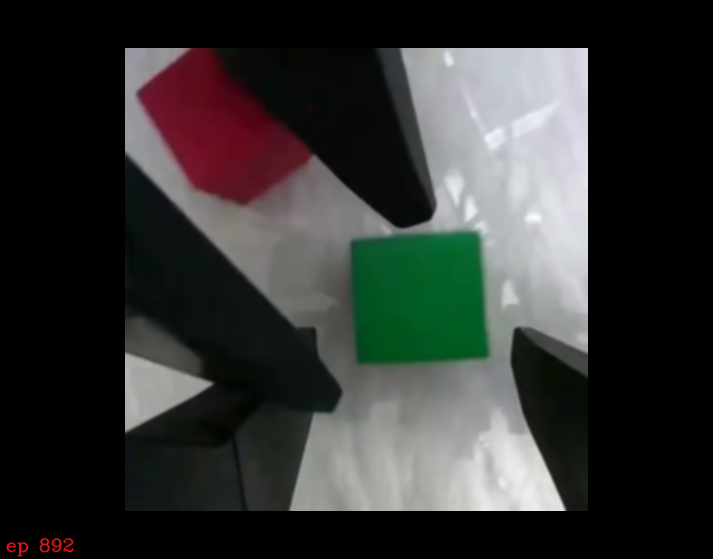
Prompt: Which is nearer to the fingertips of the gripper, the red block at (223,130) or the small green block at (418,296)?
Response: The small green block.

